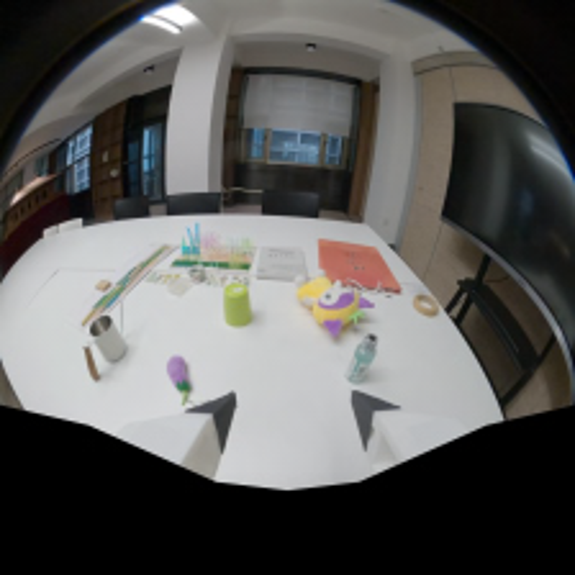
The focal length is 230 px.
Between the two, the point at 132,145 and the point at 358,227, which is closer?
the point at 358,227

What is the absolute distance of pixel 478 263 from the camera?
1.341 metres

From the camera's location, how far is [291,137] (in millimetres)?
4013

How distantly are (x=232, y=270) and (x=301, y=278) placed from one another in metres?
0.274

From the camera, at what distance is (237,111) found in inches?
128.57

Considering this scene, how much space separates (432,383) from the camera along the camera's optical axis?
41.0cm

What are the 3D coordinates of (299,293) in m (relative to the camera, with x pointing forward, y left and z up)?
(0.603, -0.031, -0.013)

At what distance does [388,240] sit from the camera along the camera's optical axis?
296.7 cm

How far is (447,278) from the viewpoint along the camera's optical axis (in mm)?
1796

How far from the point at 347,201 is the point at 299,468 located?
5.384m

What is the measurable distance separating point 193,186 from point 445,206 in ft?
9.159

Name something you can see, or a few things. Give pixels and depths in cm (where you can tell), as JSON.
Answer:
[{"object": "big dark screen", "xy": [506, 180]}, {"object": "white pillar", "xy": [196, 116], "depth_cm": 195.3}, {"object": "window", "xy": [299, 121]}, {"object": "wide white counter", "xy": [296, 386], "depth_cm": 41.2}, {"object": "ceiling light", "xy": [170, 19]}]

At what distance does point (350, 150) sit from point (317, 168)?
890 millimetres

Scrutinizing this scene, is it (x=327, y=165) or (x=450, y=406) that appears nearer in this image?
(x=450, y=406)

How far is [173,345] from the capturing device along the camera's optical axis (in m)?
0.465

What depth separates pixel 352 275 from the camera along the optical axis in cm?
77.7

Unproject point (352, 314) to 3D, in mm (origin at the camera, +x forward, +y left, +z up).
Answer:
(536, -161, -63)

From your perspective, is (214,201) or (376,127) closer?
(214,201)
